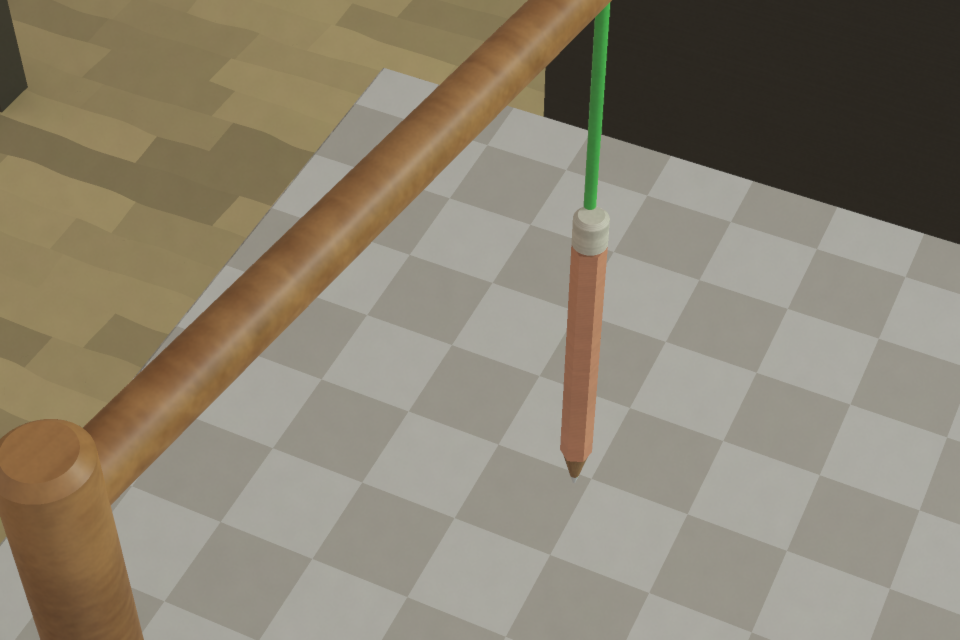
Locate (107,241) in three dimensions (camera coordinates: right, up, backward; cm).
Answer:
(-43.9, 9.3, -209.4)

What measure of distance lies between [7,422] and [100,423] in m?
1.717

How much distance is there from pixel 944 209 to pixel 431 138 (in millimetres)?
928

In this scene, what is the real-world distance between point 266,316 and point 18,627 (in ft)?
1.559

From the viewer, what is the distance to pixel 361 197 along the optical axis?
282 millimetres

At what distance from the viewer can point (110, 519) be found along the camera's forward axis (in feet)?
0.821

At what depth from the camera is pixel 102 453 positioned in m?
0.249

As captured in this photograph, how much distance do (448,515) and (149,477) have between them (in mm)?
128

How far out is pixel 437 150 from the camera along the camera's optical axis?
293 millimetres

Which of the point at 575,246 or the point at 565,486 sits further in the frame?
the point at 565,486

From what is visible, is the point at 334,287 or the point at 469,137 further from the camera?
the point at 334,287

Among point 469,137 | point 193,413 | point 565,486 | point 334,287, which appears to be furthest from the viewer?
point 334,287

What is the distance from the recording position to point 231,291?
0.883ft

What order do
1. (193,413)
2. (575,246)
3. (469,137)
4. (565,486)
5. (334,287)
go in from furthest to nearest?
(334,287), (565,486), (575,246), (469,137), (193,413)

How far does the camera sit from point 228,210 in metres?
2.130

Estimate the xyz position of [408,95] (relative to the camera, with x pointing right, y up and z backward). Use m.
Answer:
(-0.037, 0.117, -0.924)

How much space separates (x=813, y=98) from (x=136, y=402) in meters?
0.947

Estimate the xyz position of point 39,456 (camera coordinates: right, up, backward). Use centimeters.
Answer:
(-5.9, -1.8, -23.9)

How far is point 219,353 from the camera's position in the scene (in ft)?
0.860

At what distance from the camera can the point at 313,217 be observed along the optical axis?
0.915 ft

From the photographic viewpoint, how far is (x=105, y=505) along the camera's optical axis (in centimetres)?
24.7

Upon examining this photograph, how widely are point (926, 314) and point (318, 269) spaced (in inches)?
23.25

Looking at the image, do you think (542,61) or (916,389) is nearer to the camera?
(542,61)
